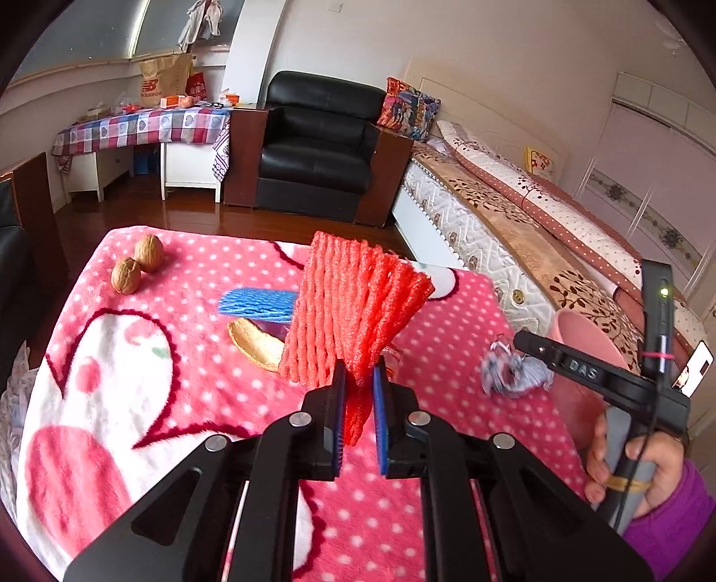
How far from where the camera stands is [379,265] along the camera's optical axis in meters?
0.126

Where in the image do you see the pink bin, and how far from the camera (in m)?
(577, 331), 0.375 m

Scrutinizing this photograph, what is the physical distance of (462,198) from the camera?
0.878 m

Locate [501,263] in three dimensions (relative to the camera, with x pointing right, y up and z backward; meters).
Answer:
(0.402, 0.088, -0.704)

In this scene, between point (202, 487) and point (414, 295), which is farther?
point (414, 295)

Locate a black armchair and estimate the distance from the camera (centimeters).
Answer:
(317, 143), 135.9 centimeters

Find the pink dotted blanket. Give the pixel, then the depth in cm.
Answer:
(178,403), 15.3 cm

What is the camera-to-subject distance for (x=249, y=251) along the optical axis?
0.282 m

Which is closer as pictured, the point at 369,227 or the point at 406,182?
the point at 406,182

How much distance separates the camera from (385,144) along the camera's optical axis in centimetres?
121.6

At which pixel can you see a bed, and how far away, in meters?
(514, 215), 0.804 meters

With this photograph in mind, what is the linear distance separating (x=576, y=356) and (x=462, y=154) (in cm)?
143.6

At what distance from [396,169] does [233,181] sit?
0.843m

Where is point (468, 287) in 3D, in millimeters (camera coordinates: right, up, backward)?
(150, 10, -358)

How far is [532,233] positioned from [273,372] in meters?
0.823

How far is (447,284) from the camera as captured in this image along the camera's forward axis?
1.145 ft

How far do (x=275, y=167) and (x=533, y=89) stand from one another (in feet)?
7.297

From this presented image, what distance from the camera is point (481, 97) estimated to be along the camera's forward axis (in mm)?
1536

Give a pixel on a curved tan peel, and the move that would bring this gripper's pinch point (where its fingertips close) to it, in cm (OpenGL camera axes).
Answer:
(257,345), offset (-8.0, -0.5, -7.4)

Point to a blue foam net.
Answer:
[257,305]

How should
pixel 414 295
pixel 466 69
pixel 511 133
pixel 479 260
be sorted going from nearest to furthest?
pixel 414 295, pixel 479 260, pixel 466 69, pixel 511 133

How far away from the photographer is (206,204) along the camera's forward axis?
1.306 metres

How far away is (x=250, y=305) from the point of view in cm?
20.0
